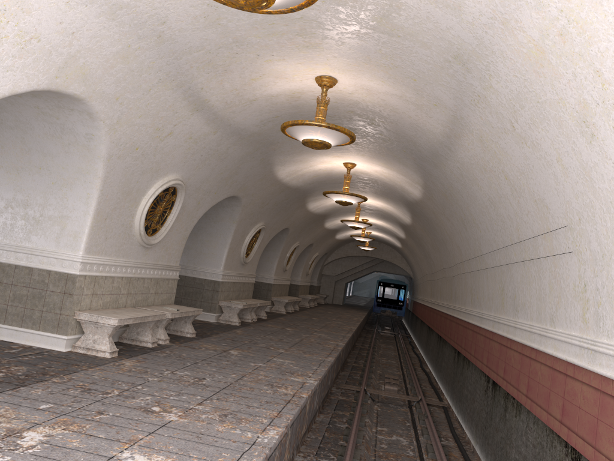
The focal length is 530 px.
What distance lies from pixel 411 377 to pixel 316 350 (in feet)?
18.4

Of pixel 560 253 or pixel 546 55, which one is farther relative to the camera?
pixel 560 253

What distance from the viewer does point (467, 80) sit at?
524 centimetres

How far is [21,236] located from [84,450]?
14.0ft

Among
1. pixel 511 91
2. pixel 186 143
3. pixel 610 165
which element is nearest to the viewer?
pixel 610 165

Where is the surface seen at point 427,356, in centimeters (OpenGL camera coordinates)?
(433, -450, -1906)

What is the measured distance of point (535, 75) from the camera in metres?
4.13

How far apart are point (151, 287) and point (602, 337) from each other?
6.87m

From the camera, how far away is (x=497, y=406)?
7762mm

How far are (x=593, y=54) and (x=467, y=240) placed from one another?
22.9 feet

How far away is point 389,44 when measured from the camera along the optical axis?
5.57m

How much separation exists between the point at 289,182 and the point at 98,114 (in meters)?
7.16

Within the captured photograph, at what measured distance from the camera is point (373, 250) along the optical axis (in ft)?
101

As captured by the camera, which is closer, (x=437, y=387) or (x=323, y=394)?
(x=323, y=394)

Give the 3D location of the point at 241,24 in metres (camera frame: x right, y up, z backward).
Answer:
(-0.69, 2.17, -5.62)

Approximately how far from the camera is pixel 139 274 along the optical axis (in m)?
8.45

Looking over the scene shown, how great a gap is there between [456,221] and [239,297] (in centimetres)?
664

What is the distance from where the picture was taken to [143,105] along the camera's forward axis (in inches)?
250

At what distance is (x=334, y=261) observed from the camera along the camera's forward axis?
31.9 metres

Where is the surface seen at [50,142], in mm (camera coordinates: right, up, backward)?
(-3131, 1073, -6494)

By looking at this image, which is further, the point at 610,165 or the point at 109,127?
the point at 109,127

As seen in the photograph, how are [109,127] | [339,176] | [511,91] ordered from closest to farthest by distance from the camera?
[511,91] → [109,127] → [339,176]

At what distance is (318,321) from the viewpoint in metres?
17.5
